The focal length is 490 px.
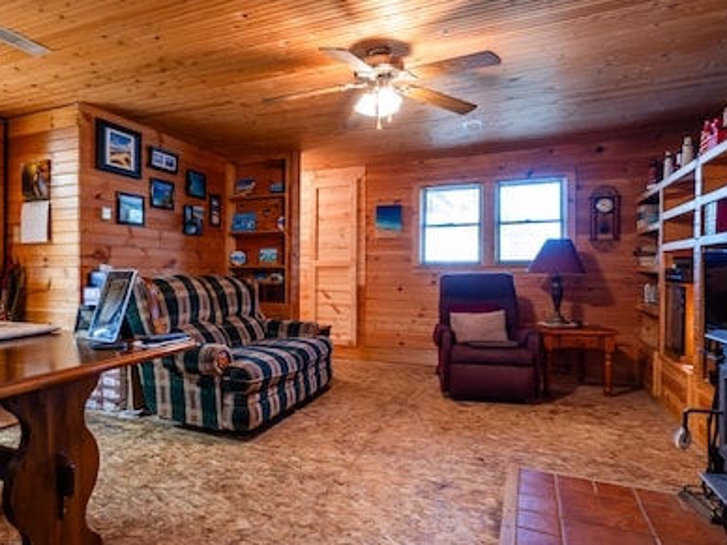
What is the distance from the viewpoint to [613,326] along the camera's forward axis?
17.3 ft

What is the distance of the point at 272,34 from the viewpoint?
2.73 metres

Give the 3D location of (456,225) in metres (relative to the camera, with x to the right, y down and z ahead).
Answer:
(0.99, -0.54, 5.79)

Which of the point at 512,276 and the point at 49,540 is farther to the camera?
the point at 512,276

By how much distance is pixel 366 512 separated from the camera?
2219 mm

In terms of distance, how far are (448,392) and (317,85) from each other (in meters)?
2.70

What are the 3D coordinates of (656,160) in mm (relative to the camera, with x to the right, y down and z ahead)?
(2680, -1068, 5059)

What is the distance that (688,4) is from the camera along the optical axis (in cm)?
270

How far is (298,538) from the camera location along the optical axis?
196 cm

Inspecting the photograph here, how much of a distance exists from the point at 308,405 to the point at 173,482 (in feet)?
5.14

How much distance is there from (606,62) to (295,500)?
3259 mm

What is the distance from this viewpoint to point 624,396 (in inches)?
181

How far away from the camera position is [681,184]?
4206mm

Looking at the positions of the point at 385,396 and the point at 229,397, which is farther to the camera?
the point at 385,396

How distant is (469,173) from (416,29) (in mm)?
3068

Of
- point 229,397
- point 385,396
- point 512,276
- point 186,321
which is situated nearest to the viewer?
point 229,397

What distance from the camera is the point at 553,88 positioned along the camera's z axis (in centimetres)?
383

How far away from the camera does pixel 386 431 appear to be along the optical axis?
3323mm

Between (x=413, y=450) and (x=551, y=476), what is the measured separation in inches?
29.4

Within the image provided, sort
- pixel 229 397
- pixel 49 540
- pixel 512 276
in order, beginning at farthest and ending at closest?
pixel 512 276
pixel 229 397
pixel 49 540

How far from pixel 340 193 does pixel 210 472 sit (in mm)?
4181

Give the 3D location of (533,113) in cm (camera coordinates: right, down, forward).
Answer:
(138, -136, 438)

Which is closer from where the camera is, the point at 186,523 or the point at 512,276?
the point at 186,523
